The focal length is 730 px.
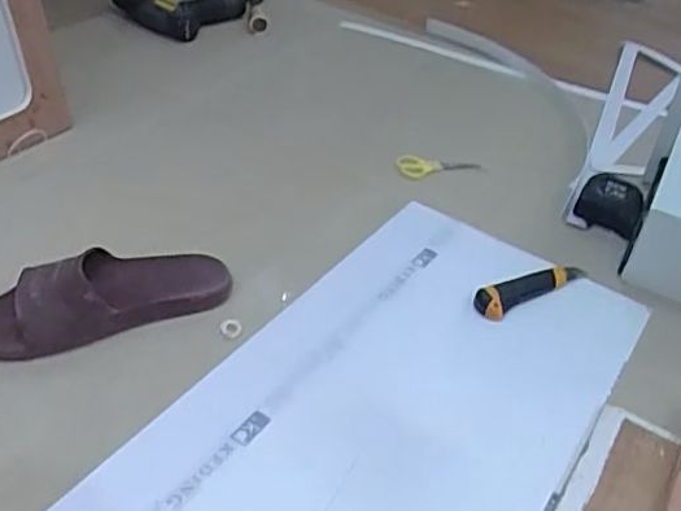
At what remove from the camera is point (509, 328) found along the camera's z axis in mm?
780

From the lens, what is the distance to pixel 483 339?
766 mm

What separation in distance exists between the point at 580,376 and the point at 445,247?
231mm

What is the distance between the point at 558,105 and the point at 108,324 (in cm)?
84.7

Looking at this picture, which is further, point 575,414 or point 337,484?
point 575,414

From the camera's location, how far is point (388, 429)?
2.191 feet

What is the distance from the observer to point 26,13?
95.7 cm

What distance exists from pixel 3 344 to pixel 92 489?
18.1 cm

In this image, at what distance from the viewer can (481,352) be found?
2.462 ft

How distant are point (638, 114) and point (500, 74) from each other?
253 mm

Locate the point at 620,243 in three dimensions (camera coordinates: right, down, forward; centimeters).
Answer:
(36.5, -1.6, 93.1)

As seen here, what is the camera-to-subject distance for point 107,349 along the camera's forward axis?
731 mm

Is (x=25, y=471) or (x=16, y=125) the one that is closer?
(x=25, y=471)

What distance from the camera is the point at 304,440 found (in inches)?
25.77

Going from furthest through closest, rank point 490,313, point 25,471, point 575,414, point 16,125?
point 16,125 > point 490,313 > point 575,414 > point 25,471

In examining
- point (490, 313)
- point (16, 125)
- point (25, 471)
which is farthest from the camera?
point (16, 125)

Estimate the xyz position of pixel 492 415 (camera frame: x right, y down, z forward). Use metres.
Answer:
(0.144, 0.152, 0.684)

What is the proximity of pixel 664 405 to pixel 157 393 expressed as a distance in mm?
493

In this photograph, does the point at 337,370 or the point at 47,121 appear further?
the point at 47,121

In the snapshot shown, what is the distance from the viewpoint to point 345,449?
25.56 inches

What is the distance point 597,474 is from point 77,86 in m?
0.936

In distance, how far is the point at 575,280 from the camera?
2.800 ft

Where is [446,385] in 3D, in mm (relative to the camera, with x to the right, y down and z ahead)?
(105, 128, 712)
